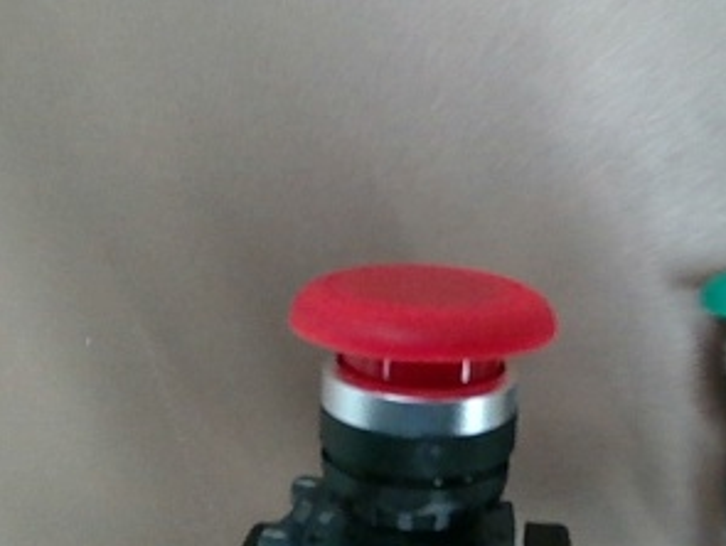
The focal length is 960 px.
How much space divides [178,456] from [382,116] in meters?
0.081

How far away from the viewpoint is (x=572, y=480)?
19.2 cm

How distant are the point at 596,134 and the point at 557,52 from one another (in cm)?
1.8

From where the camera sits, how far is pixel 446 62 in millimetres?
187

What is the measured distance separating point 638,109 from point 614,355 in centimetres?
4.9

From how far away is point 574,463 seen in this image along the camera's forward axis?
0.628 feet

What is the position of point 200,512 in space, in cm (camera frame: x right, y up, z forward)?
(-3.3, -4.9, 20.4)

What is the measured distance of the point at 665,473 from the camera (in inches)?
7.44

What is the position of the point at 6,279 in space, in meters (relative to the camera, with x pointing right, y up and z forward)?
(-0.072, -0.001, 0.205)

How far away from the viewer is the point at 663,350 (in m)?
0.186

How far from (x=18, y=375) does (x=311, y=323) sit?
0.095 m

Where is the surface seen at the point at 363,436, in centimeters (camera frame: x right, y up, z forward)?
(0.0, -2.3, 13.4)

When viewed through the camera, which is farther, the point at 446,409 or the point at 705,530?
the point at 705,530

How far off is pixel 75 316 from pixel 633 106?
121 millimetres

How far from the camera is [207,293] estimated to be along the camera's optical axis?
199mm

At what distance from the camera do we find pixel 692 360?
0.609 feet

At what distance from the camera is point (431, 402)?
13.1 cm

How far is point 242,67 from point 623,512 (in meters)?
0.118

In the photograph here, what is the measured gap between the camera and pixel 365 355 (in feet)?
0.437
